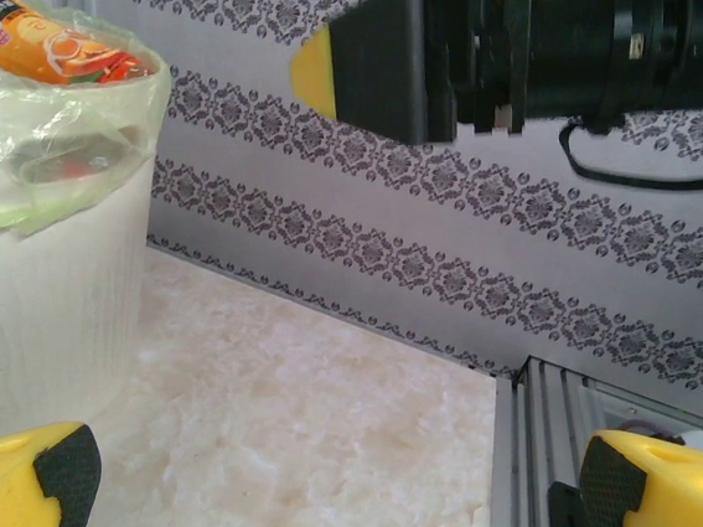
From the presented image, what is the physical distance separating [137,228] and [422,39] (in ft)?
0.95

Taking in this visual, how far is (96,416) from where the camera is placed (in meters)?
0.43

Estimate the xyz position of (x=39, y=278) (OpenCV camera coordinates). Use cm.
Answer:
(-20.2, 1.0, 30.7)

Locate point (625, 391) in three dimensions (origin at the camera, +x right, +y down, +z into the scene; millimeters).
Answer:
(365, 171, 654)

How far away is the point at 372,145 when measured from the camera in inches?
24.46

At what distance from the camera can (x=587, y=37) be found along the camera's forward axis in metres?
0.20

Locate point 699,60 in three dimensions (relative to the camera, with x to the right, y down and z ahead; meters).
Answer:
(0.134, -0.078, 0.191)

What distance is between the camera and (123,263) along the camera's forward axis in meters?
0.38

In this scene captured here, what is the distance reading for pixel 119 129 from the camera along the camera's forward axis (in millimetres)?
297

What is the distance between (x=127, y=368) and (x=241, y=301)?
7.65 inches

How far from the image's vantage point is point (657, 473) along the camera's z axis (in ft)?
0.24

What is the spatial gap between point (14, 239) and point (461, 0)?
27.4 centimetres

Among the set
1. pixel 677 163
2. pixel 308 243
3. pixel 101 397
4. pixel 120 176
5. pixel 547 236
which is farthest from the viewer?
pixel 308 243

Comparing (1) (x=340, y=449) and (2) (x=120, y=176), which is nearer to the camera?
(2) (x=120, y=176)

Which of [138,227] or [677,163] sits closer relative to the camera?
[138,227]

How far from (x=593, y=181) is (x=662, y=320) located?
200 millimetres

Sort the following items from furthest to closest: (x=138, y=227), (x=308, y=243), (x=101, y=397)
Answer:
1. (x=308, y=243)
2. (x=101, y=397)
3. (x=138, y=227)

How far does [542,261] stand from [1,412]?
58.0cm

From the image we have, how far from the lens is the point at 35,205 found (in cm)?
27.6

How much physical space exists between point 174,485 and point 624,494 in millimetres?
395

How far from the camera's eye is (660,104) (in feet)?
0.68

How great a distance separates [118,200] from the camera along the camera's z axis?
1.090ft

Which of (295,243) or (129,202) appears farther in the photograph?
(295,243)
